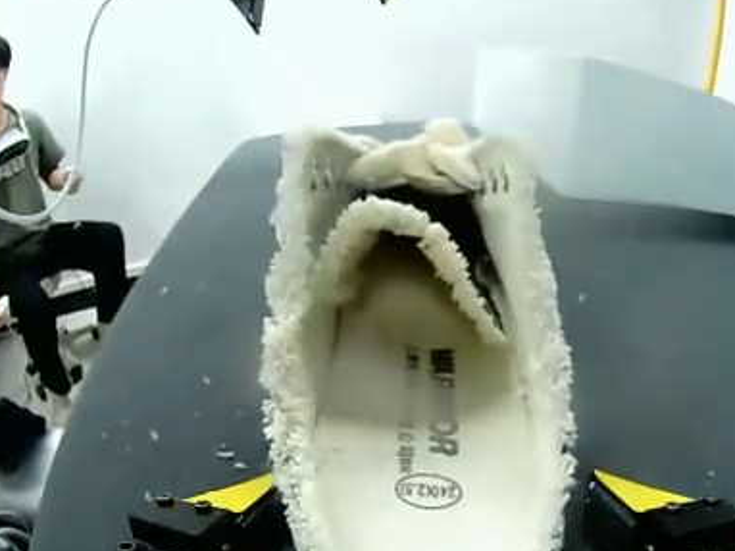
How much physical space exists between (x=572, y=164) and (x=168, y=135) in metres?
1.56

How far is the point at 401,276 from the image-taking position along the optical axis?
0.16 meters

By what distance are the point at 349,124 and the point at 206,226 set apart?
4.028 feet

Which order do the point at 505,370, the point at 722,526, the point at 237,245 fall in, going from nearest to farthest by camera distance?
1. the point at 722,526
2. the point at 505,370
3. the point at 237,245

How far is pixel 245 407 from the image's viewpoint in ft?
0.52

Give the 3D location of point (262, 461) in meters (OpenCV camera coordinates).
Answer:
(-0.041, 0.066, 0.136)

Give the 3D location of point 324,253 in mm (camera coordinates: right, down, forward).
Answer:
(-13, -7, 123)

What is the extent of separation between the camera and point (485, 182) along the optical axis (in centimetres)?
15.2

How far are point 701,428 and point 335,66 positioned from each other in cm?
150.1

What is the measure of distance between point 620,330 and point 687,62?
72.70 inches

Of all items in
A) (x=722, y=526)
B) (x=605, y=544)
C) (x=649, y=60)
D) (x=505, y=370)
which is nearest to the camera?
(x=722, y=526)

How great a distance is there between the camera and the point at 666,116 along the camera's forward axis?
30.1 cm

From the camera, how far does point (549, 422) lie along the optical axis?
3.24 inches

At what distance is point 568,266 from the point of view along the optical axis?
24.1 cm

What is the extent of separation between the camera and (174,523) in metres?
0.06

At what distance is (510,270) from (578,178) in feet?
0.96

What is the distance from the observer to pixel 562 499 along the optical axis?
0.222 ft

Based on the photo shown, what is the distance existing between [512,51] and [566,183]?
8.99 inches

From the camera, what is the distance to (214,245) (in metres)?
0.30

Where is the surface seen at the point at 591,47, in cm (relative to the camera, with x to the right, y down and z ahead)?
(80.6, -94.0, 123.8)

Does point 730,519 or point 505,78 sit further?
point 505,78

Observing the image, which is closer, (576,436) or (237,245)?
(576,436)

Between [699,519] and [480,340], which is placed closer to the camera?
[699,519]
